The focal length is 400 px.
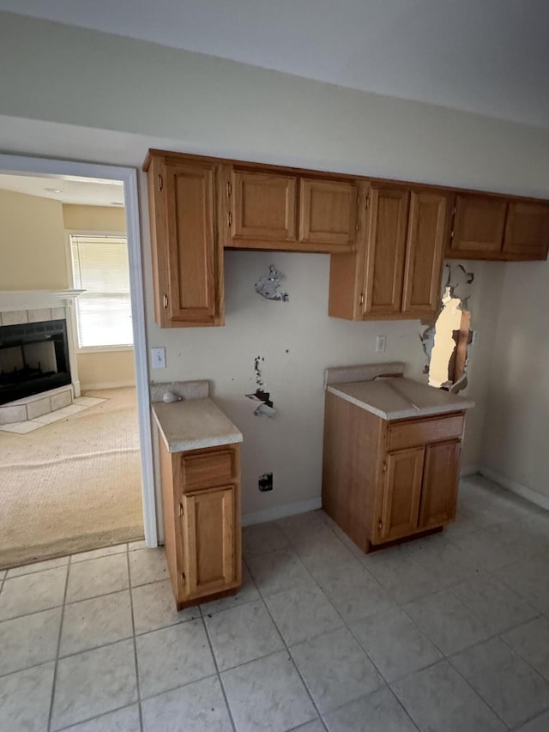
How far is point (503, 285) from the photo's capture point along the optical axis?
3.11m

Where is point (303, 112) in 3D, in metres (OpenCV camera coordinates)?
(0.13, -1.12, 1.76)

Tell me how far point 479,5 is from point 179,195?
50.5 inches

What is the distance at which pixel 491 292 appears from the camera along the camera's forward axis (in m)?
3.10

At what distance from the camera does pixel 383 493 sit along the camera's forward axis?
89.8 inches

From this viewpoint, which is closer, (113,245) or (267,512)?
(267,512)

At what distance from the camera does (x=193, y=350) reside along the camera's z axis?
7.66ft

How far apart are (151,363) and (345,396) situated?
1.19 metres

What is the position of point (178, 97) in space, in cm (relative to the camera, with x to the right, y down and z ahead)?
(-38, -106, 157)

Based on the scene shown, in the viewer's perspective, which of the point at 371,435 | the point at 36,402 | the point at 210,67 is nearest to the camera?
the point at 210,67

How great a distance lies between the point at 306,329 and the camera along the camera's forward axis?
2.60m

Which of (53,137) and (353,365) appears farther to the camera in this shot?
(353,365)

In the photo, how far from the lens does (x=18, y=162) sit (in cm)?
186

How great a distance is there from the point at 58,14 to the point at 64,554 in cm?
258

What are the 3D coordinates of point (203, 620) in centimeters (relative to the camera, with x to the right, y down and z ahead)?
(-34, 122, 192)

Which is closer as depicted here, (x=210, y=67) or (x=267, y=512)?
(x=210, y=67)

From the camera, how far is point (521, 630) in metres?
1.88

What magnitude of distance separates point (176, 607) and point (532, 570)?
1.99 meters

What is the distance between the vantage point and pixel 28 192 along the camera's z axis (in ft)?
14.7

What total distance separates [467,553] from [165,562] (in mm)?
1806

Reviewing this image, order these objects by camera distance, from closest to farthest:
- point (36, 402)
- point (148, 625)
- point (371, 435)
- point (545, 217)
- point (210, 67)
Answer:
point (210, 67) → point (148, 625) → point (371, 435) → point (545, 217) → point (36, 402)

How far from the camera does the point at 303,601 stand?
203 cm

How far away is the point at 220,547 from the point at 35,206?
181 inches
